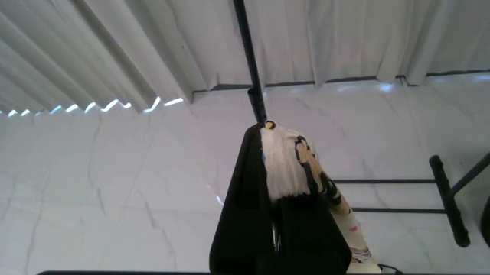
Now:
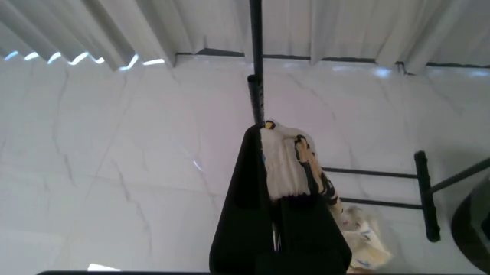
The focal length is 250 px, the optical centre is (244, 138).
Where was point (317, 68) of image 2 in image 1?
[322, 90]
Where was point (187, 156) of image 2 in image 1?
[206, 182]
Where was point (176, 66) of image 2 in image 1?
[193, 102]
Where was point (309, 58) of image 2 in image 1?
[314, 82]
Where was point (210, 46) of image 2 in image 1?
[223, 82]
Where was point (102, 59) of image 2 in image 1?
[129, 104]
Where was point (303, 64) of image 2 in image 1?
[309, 88]
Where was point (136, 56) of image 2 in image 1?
[158, 98]
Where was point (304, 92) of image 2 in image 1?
[312, 112]
